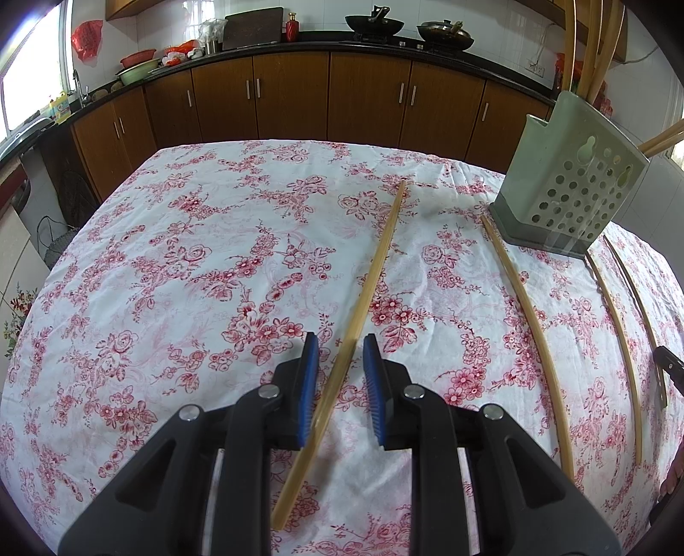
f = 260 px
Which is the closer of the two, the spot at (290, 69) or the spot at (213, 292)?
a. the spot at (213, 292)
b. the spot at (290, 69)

a.

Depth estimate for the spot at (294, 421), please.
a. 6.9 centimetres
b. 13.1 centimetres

a.

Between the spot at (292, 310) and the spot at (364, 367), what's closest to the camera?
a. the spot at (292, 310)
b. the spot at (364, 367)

b.

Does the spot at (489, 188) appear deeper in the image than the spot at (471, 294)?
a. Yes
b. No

a.

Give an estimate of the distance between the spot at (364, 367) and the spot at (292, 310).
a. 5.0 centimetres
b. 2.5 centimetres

a.

